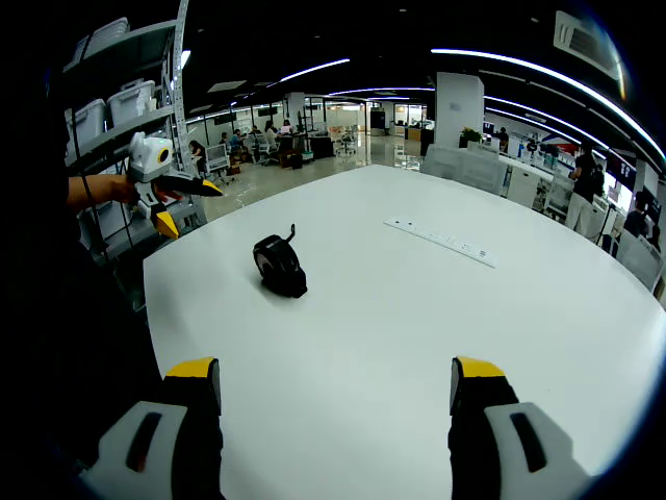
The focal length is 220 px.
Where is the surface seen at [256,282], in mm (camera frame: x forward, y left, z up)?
(381, 146, -47)

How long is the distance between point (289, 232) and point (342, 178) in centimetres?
49.0

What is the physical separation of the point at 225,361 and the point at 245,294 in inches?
5.34

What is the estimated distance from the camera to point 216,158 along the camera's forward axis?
10.853 feet

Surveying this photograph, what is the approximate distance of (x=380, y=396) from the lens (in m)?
0.211

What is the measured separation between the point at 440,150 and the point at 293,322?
3.558 feet

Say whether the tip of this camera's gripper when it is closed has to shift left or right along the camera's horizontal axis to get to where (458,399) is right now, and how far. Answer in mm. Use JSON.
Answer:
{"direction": "right", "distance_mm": 50}

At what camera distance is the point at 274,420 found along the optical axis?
18.8 cm

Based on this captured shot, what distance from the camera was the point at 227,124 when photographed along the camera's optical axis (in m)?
4.886

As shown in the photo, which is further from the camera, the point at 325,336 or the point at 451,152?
the point at 451,152

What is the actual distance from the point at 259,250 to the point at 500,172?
1.034 metres

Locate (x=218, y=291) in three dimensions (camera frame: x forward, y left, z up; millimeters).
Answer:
(367, 222, -64)

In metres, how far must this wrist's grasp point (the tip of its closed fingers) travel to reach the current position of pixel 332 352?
0.152

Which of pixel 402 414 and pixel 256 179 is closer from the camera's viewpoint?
pixel 402 414

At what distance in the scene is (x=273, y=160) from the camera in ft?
15.720

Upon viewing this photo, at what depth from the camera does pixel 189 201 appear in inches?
38.15

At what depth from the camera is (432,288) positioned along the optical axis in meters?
0.349

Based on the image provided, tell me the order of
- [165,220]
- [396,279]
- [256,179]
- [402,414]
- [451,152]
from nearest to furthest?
[402,414], [165,220], [396,279], [451,152], [256,179]

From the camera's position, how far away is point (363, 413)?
19.5 centimetres

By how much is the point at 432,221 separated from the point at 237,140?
6.153 metres

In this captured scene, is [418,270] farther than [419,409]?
Yes

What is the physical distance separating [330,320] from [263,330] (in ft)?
0.324

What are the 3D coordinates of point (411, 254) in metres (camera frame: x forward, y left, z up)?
(0.430, -0.152, 0.005)

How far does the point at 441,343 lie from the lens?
0.260m

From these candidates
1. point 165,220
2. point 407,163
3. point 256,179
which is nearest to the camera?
point 165,220

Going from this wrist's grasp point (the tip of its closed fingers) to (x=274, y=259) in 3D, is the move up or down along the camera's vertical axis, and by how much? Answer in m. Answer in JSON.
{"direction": "up", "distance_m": 0.057}

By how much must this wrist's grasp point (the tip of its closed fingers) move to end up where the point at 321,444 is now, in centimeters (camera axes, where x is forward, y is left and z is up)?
(4.1, 2.0, -13.2)
